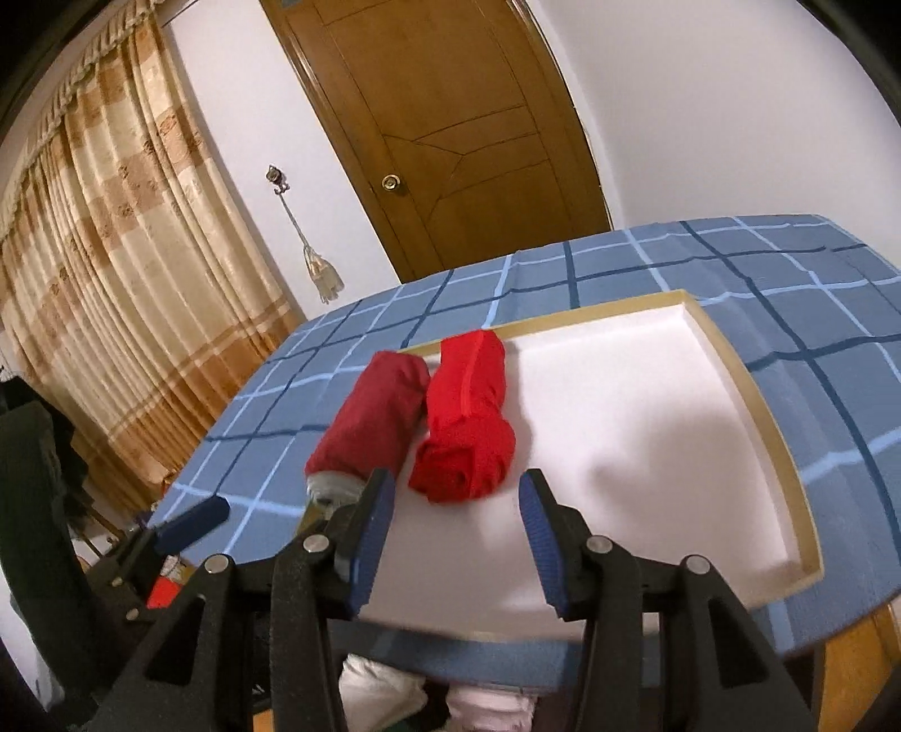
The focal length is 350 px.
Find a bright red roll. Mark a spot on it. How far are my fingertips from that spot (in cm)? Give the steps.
Where the fingertips would meet: pixel (457, 483), depth ~ 12.9 cm
Bright red roll: pixel (464, 458), depth ~ 19.7 cm
Ahead = object depth - fingertip depth = 19.7 - 12.9 = 6.8 cm
Right of the fingertips ~ 0.5 cm
Down from the fingertips ~ 0.4 cm
Total distance = sqrt(ahead**2 + right**2 + down**2) = sqrt(6.8**2 + 0.5**2 + 0.4**2) = 6.8 cm
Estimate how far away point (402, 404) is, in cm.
26.5
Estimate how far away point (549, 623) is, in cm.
13.7
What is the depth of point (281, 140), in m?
0.921
